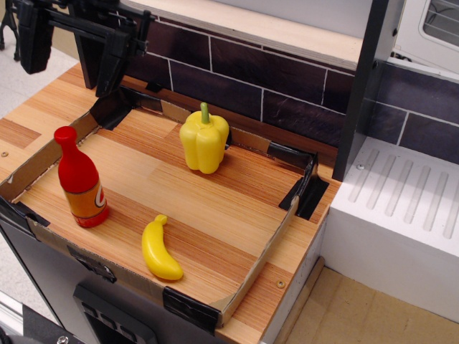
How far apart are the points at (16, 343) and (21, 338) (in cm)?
0.3
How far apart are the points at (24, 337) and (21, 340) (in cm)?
0.2
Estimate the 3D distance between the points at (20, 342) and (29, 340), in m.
0.005
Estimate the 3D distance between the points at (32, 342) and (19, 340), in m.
0.009
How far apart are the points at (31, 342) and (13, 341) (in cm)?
1.0
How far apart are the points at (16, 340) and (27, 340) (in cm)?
0.7
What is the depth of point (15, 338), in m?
0.255
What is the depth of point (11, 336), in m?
0.256
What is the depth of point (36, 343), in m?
0.253
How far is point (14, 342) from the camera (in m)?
0.254
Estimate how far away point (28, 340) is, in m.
0.254
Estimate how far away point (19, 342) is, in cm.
25.4
